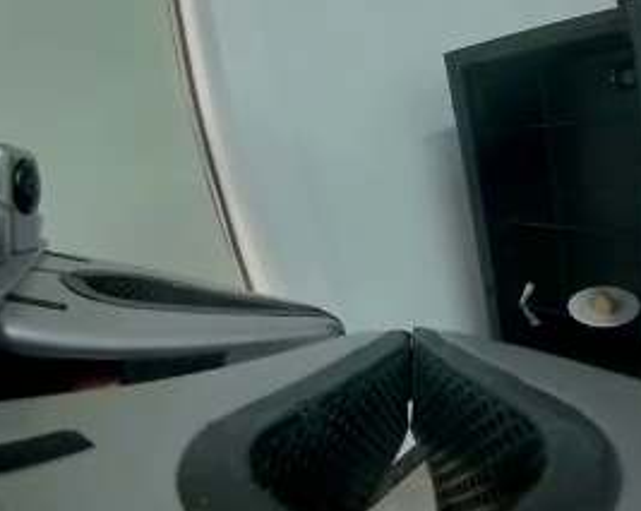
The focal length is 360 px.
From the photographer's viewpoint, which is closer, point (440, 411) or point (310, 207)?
point (440, 411)

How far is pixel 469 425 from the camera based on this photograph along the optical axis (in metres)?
0.087

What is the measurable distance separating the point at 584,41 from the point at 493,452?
0.595 m

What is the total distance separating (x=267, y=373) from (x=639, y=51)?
1.759 feet

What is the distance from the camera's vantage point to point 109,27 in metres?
0.592

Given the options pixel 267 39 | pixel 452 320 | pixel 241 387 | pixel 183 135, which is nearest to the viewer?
pixel 241 387

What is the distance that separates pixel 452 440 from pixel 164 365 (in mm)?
81

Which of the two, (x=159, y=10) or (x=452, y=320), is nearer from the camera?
(x=159, y=10)

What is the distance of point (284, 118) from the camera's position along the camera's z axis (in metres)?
0.655

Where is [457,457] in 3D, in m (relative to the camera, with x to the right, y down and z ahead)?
(0.034, 0.057, 0.094)

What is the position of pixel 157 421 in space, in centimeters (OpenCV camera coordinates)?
(-3.1, 3.2, 7.0)

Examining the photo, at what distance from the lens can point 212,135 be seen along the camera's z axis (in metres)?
0.699

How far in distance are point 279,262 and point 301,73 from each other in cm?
36.9

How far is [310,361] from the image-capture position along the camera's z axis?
9.6 centimetres

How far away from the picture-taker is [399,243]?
866mm

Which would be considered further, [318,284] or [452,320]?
[452,320]

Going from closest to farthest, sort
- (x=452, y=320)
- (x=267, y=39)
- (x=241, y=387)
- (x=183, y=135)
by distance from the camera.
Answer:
(x=241, y=387), (x=267, y=39), (x=183, y=135), (x=452, y=320)

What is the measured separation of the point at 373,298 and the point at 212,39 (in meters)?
0.641

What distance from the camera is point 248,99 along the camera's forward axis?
614 mm

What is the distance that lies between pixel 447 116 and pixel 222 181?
0.586m

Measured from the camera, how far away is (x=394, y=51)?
2.403ft

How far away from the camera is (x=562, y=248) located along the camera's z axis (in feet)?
2.589

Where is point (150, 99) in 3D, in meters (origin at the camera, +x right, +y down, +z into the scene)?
(-0.352, -0.287, 0.670)
